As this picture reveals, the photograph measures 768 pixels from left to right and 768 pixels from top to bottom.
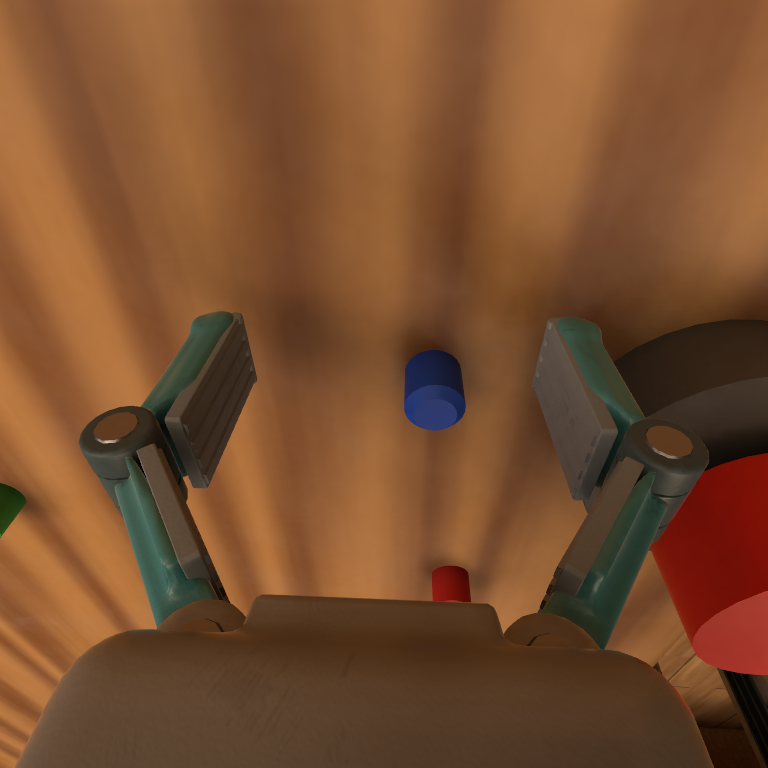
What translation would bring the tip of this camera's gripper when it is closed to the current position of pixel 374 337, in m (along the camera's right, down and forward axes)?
(-0.006, -0.008, 0.024)

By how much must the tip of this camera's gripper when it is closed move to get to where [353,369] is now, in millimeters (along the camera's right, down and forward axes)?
(-13, 2, 33)

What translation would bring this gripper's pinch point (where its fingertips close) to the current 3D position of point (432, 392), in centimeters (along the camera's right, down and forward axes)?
(1.3, 1.0, 1.1)

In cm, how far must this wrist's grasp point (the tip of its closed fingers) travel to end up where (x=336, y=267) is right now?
3.4

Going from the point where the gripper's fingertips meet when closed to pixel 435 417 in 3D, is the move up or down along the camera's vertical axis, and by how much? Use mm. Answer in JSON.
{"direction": "down", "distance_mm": 18}

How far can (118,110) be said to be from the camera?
0.12 meters

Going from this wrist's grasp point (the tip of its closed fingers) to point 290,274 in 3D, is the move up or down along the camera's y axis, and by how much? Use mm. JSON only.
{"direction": "up", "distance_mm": 26}

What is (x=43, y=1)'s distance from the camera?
106mm

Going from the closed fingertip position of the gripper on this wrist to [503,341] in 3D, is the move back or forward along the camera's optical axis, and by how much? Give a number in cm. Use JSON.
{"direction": "forward", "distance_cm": 2.2}

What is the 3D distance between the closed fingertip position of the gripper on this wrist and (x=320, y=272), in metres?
0.04

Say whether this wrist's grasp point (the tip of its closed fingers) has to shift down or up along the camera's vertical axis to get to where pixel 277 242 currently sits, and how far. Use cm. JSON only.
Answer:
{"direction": "up", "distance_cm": 3.4}

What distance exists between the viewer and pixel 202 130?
0.398 feet

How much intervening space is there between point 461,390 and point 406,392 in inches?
0.70

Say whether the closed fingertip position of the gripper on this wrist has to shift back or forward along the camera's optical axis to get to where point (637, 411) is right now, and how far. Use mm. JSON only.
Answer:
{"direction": "back", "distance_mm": 35}

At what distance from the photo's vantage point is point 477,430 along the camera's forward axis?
0.19 m

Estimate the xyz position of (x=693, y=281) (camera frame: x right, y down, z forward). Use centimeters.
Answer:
(9.3, -3.1, 14.2)

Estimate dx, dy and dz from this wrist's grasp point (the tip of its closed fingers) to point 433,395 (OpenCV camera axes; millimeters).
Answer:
(13, 11, 11)

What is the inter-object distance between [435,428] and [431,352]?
26 millimetres

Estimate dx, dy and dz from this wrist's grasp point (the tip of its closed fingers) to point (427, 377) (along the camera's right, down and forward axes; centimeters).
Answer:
(1.1, 0.5, 1.5)

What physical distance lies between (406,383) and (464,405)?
0.02 meters
